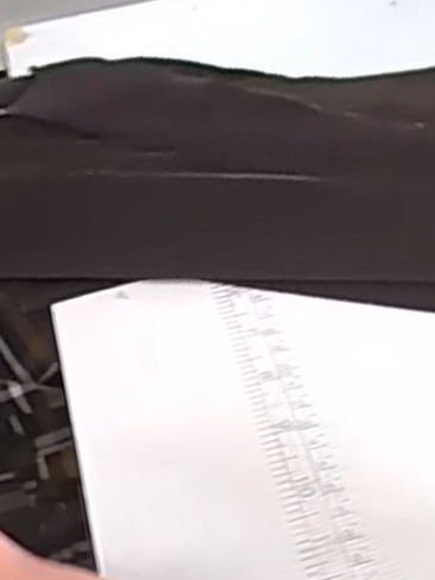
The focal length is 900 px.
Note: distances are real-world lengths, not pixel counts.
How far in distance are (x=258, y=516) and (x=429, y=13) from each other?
0.362 meters

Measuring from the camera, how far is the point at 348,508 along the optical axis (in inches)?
11.79

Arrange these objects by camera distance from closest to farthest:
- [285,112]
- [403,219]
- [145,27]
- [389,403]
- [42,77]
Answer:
1. [389,403]
2. [403,219]
3. [285,112]
4. [42,77]
5. [145,27]

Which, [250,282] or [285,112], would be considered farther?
[285,112]

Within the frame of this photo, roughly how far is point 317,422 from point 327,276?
2.85 inches

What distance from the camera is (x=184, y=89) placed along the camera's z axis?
43.2 centimetres

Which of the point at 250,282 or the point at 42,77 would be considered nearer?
the point at 250,282

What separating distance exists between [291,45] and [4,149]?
217mm

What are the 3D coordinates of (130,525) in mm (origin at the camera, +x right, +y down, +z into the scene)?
(-30, 81, 304)

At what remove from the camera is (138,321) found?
37.6cm

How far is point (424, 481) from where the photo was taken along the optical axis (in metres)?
0.302

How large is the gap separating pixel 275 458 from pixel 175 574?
0.183 feet

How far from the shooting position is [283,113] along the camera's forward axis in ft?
1.382

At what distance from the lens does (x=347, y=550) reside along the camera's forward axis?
288 millimetres

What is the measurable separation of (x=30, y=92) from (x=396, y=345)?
22.6 centimetres

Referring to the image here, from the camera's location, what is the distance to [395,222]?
0.377 meters

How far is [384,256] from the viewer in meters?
0.370

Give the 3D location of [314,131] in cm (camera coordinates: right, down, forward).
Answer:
(4.4, -7.0, 41.2)

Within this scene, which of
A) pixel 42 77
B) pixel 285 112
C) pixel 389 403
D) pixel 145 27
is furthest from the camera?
pixel 145 27

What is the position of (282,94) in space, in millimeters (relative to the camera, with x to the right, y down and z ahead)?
(31, -90, 436)

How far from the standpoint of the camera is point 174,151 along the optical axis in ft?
1.346

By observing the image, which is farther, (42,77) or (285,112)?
(42,77)

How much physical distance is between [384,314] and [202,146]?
0.113 meters
